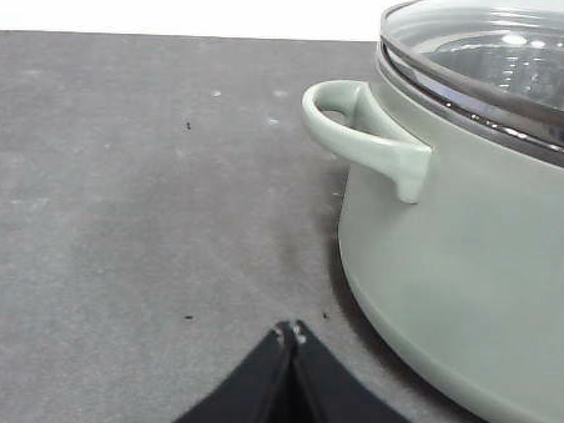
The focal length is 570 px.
Which is nearer in depth, pixel 545,180 or pixel 389,139?
pixel 545,180
Estimate the distance from the camera to pixel 494,341. Use cm. No need to be exact.
22
Which is nearest the camera out of pixel 555,182 and the steamer at 479,288?
pixel 555,182
So how far away from us is pixel 161,290 in this picture (cm)? No need to be exact.
32
Which of the two, pixel 287,268 or pixel 273,159, is further from the camera?
pixel 273,159
In three-dimensional space, how far apart are pixel 545,180 and the steamer at 479,288 (cm)? No need to be exact.
5
